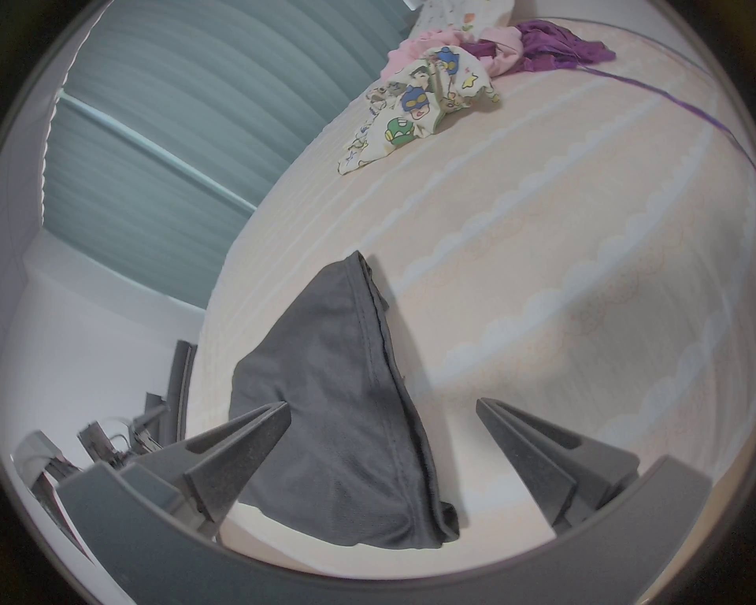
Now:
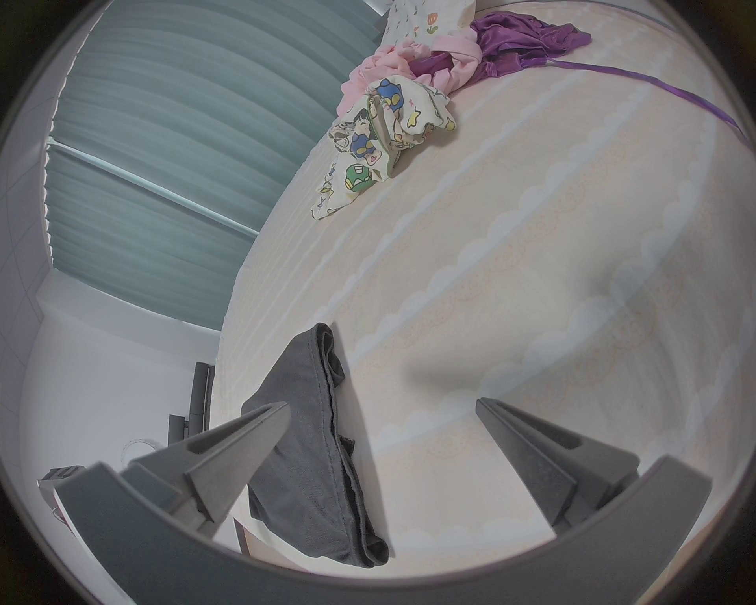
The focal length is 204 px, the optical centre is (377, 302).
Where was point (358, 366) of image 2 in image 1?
[410, 290]
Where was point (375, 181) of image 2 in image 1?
[416, 136]
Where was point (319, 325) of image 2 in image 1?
[358, 253]
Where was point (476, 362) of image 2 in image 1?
[556, 262]
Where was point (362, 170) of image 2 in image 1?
[405, 124]
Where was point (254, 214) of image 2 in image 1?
[255, 189]
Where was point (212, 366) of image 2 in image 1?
[193, 345]
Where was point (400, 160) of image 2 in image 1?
[443, 121]
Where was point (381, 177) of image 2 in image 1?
[423, 133]
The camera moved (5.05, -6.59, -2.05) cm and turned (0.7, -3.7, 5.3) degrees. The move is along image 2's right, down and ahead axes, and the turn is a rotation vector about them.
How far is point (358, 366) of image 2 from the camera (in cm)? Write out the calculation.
Same point in image 1: (410, 290)
Lens distortion: small
Without the rotation = (410, 290) rotated by (-0.7, 3.7, -5.3) degrees = (422, 289)
Disparity in y = 289 - 366 = -77 px
Pixels from centre = 289 - 302 = -13 px
Depth = (focal length * move down - pixels from centre * move ahead) / disparity = (204 * (-6.59) - (-13) * (-2.05)) / (-77) = (-1344.36 - 26.65) / (-77) = -1371.01 / (-77) = 17.8 cm
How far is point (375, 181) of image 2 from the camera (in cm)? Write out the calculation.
Same point in image 1: (416, 136)
Lens distortion: too large to triangulate
Depth by eye ≈ 25.6 cm
